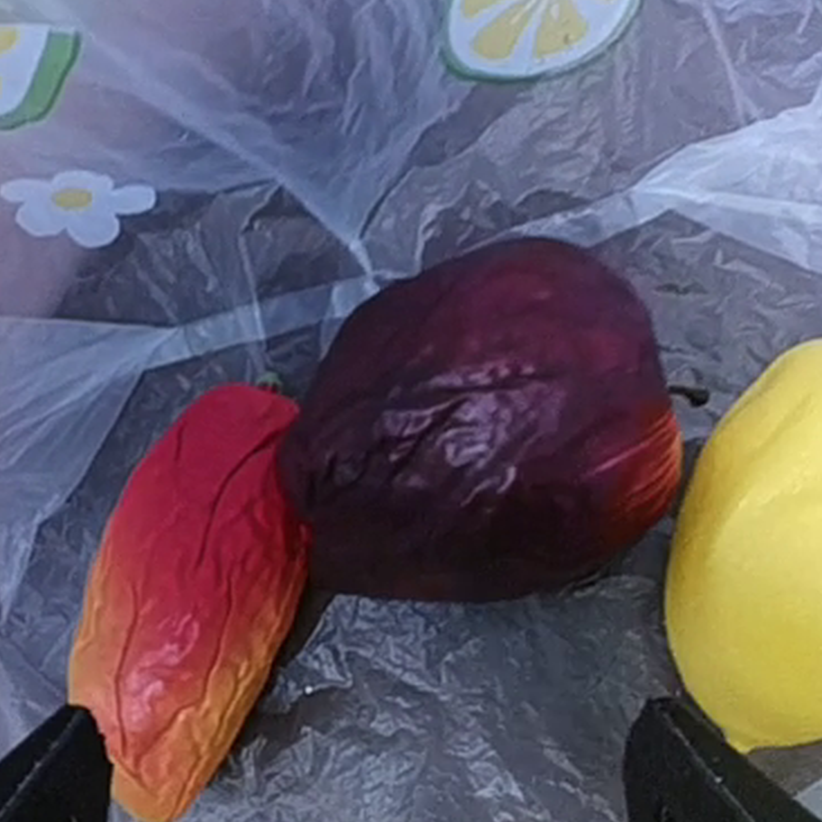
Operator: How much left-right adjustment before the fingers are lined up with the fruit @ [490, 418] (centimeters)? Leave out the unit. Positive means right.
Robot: +2.2
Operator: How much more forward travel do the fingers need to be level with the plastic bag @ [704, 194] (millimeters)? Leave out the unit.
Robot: 142
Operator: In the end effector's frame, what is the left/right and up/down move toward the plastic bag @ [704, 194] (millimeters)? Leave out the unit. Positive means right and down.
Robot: (+100, -46)
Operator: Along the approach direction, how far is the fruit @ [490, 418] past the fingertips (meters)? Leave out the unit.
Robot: 0.054
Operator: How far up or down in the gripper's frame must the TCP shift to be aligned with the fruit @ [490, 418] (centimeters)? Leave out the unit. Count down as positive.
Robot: -2.2
